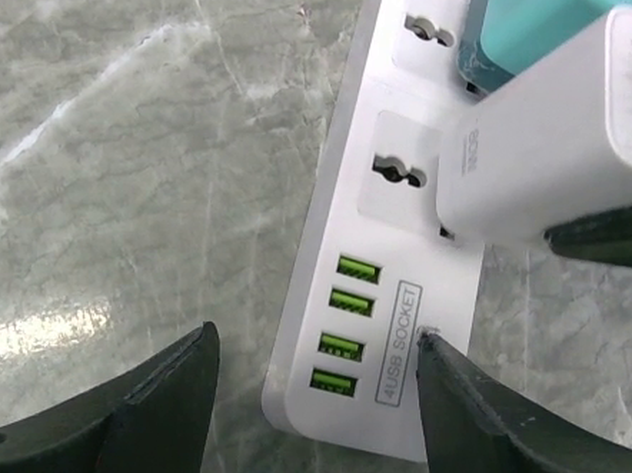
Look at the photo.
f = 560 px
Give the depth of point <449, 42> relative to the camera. About 181 millimetres.
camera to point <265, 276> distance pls About 176 millimetres.
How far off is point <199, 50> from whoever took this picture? About 190 millimetres.
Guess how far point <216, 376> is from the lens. About 148 millimetres.
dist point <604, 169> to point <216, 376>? About 105 millimetres.
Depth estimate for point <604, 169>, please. About 97 millimetres.
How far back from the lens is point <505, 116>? About 123 millimetres.
